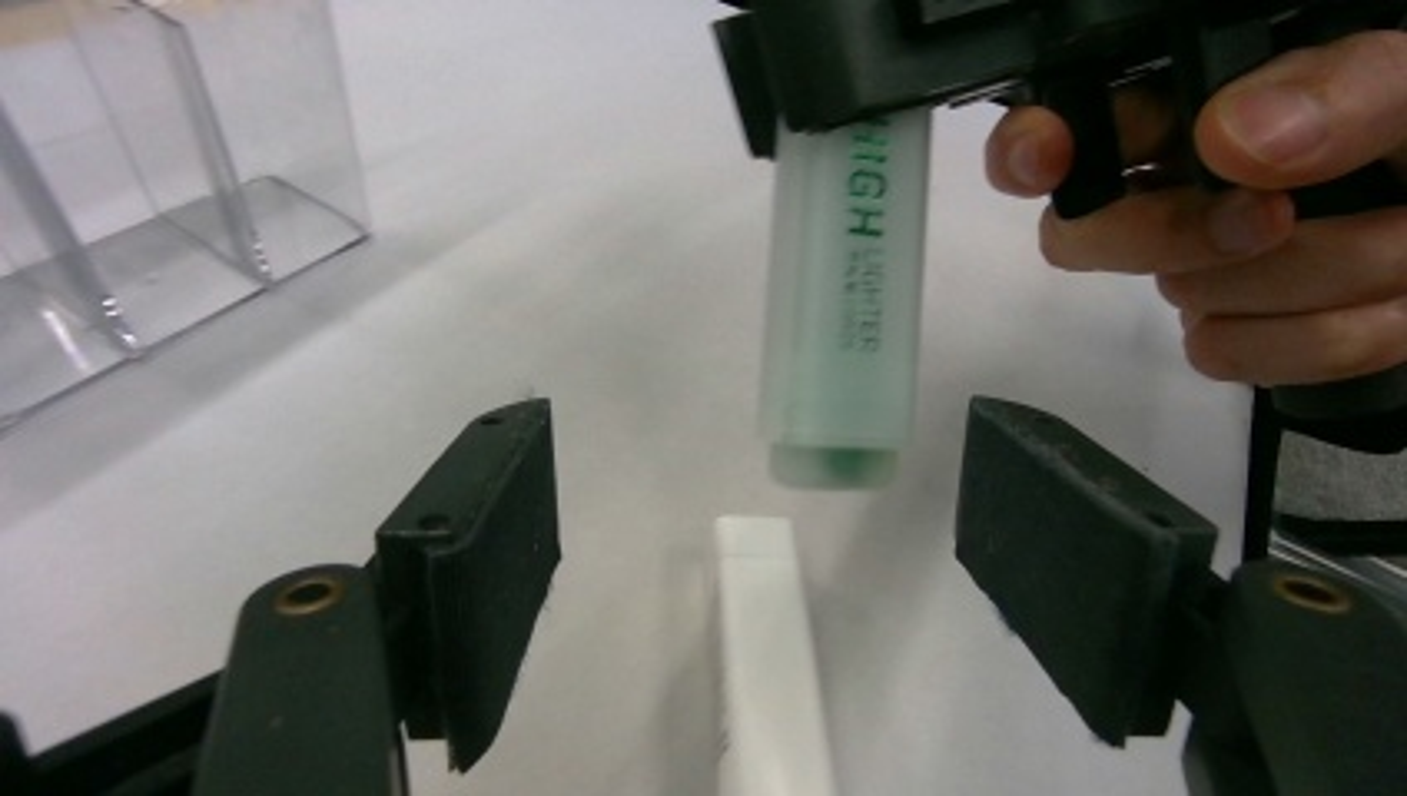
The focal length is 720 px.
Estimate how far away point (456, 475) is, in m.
0.081
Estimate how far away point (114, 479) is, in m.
0.174
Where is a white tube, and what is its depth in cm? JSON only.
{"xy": [851, 170], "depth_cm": 11.1}
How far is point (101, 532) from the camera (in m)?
0.165
